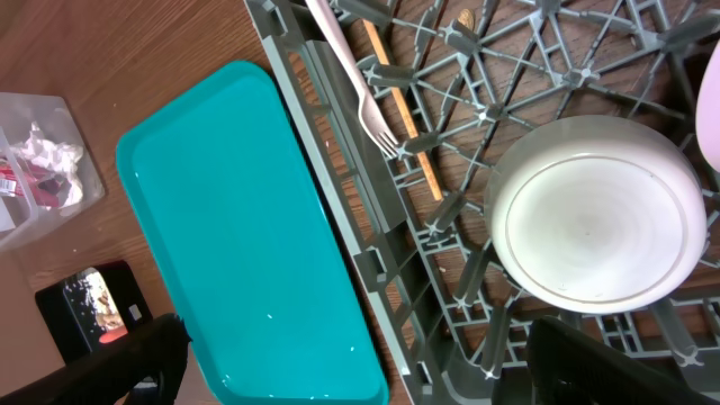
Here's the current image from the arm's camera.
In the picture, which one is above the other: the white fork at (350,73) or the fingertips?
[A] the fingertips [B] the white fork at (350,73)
B
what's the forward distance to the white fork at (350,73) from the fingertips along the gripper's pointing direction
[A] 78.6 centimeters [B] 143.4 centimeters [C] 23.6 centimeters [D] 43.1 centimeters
C
